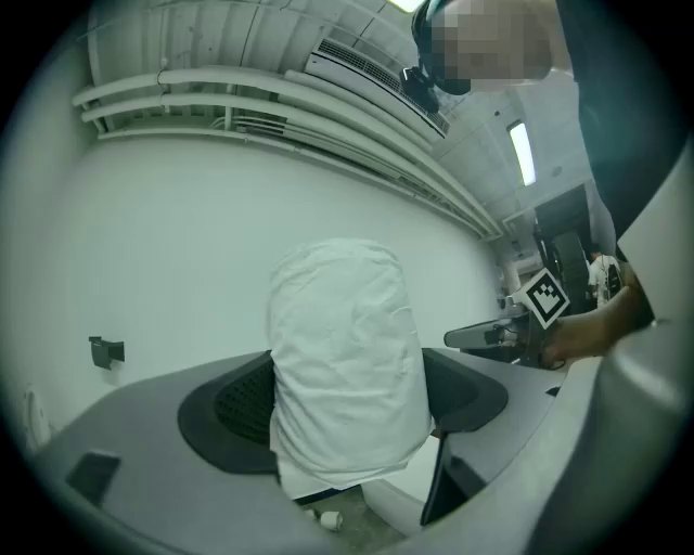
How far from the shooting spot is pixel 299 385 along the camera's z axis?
6.3cm

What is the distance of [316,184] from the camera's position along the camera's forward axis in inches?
47.73

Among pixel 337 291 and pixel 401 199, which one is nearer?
pixel 337 291

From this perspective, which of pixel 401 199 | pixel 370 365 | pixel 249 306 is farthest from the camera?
pixel 401 199

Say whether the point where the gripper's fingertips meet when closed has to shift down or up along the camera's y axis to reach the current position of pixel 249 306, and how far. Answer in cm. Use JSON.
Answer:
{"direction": "down", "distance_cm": 10.3}

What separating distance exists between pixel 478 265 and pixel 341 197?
9.209 ft

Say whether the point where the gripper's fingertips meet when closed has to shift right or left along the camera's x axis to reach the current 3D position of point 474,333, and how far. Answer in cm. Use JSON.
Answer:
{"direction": "right", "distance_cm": 17.3}

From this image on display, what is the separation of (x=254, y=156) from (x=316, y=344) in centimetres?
153.5

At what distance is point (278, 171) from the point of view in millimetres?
1077

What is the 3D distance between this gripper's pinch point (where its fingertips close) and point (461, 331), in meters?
0.197

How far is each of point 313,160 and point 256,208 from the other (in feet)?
2.510

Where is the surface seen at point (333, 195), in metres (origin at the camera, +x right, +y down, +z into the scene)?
(-0.127, -0.664, 1.264)

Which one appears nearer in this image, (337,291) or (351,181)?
(337,291)

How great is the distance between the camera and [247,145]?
1.000m

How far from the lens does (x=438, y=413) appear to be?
0.198 feet

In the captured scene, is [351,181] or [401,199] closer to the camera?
[351,181]

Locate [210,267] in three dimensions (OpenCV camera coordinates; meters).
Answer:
(-0.724, -0.046, 0.709)

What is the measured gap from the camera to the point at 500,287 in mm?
3198

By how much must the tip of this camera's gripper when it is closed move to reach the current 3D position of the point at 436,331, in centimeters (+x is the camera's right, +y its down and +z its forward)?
(83.8, 48.1, 131.6)

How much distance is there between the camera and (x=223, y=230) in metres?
0.788

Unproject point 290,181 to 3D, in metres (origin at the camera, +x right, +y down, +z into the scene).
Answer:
(-0.446, -0.720, 1.103)

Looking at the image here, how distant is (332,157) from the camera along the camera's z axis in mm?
1270

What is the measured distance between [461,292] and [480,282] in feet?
3.233

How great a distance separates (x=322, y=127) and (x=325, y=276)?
151.7 cm

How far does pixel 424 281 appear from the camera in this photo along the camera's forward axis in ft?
4.967

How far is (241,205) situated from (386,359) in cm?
117.0

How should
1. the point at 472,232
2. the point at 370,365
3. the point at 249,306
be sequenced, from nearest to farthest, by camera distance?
the point at 370,365, the point at 249,306, the point at 472,232
